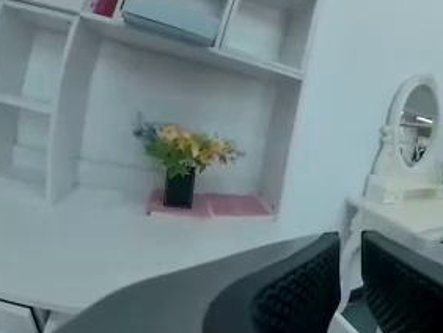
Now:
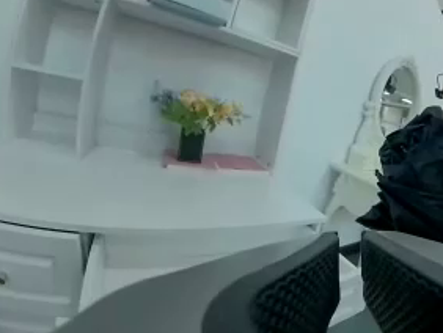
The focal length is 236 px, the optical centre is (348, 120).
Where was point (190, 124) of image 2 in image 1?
[175, 165]
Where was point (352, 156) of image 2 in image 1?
[370, 188]
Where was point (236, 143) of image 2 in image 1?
[236, 180]
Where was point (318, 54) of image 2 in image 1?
[327, 75]
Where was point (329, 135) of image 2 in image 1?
[343, 166]
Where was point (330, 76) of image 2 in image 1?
[342, 99]
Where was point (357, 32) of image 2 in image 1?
[370, 49]
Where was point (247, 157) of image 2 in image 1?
[248, 197]
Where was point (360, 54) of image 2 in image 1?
[374, 73]
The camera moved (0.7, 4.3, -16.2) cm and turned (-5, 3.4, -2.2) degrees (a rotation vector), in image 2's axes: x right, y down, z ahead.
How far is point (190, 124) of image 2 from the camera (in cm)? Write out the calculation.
Match in image 1: (175, 165)
Lens distortion: too large to triangulate
Depth: about 71.3 cm
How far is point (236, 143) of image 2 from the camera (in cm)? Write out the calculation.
Match in image 1: (236, 180)
Lens distortion: too large to triangulate
Depth: about 104.7 cm
